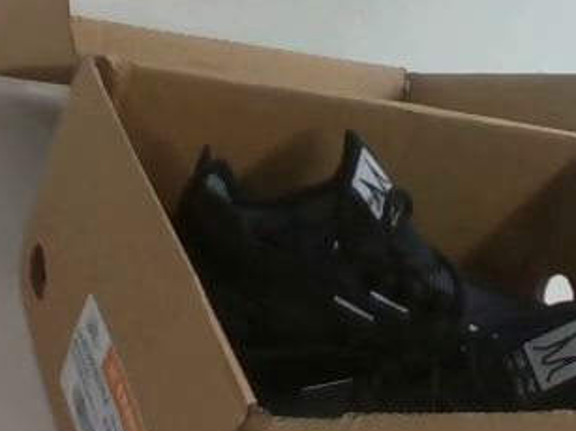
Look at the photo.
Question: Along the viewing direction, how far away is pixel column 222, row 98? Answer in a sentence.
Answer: Seen from the camera, pixel column 222, row 98 lies at a depth of 21.3 inches.

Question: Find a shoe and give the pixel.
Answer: column 333, row 278

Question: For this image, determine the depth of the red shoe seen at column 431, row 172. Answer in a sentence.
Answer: No red shoe in view, so I can't say.

